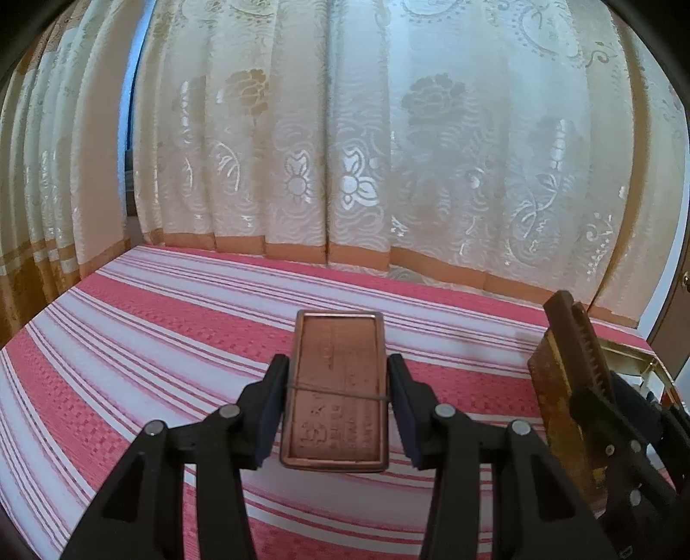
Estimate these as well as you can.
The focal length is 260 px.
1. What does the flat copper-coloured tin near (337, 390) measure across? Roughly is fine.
~40 millimetres
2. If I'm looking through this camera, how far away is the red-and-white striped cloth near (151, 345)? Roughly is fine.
~209 millimetres
